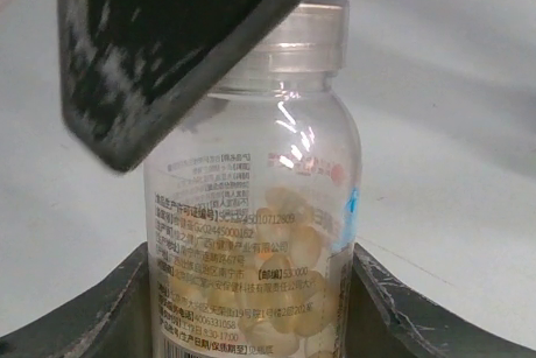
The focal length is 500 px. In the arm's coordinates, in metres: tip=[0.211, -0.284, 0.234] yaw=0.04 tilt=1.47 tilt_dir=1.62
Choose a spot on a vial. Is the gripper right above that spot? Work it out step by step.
Vial: at (253, 169)
Going straight down, the gripper lands at: (256, 257)
Error right in the picture: about 0.007 m
Error up in the picture: about -0.009 m (measured in the arm's xy plane; from this camera angle, the point appears above the landing spot)
Picture right, in the arm's axes = (cos(yaw), sin(yaw)) = (cos(0.04), sin(0.04)) = (0.999, 0.040)
Picture up, in the arm's axes = (-sin(yaw), cos(yaw)) = (-0.040, 0.999)
Move = error right * picture right + error up * picture up = 0.007 * (0.999, 0.040) + (-0.009) * (-0.040, 0.999) = (0.007, -0.009) m
New position = tip + move = (0.211, -0.284) + (0.007, -0.009) = (0.218, -0.293) m
Length of the move = sqrt(0.007^2 + (-0.009)^2) = 0.011 m
Lined up (within 0.02 m)? 0.011 < 0.02, so yes
